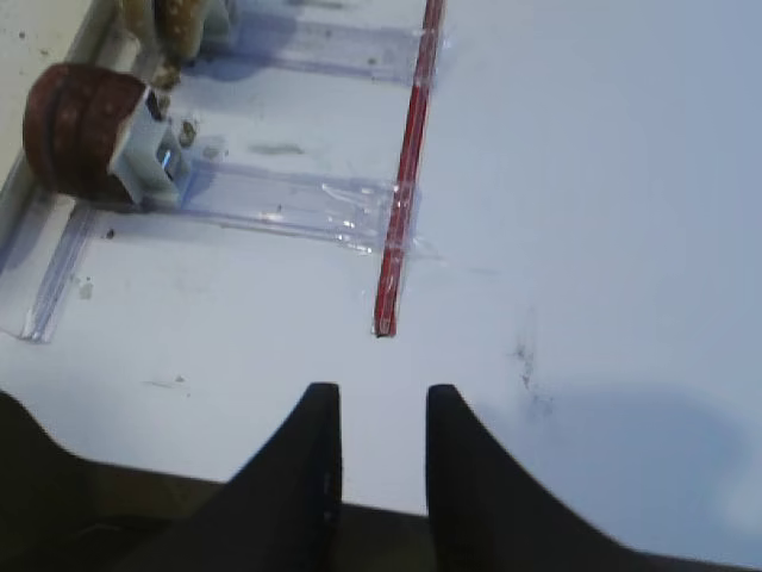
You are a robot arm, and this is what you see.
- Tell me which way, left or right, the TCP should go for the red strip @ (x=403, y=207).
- Right
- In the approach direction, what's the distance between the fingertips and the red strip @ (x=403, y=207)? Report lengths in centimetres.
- 21 cm
